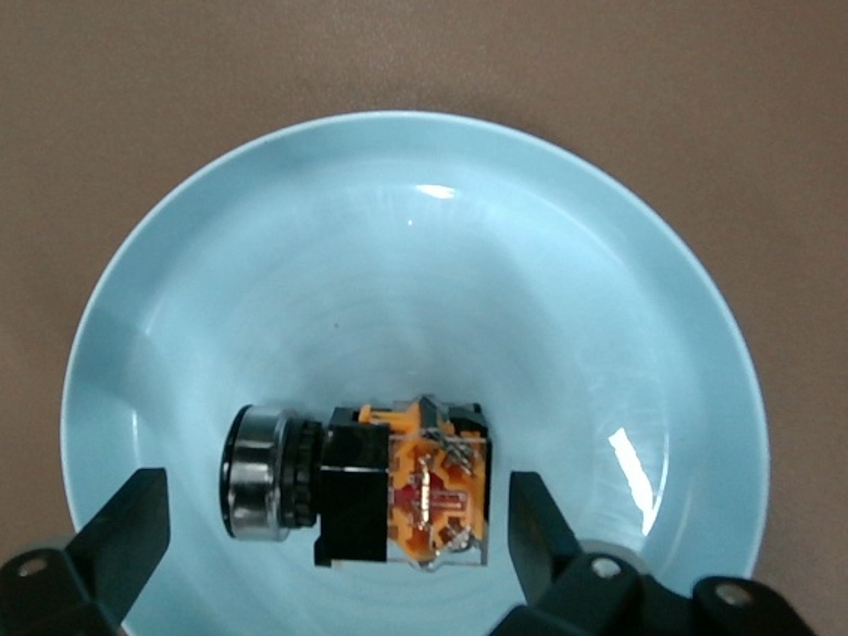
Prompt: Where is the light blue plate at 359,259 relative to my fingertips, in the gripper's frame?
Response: Right by 0.6 centimetres, up by 6.9 centimetres and forward by 0.7 centimetres

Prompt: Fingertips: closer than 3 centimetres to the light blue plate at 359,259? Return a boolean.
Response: False

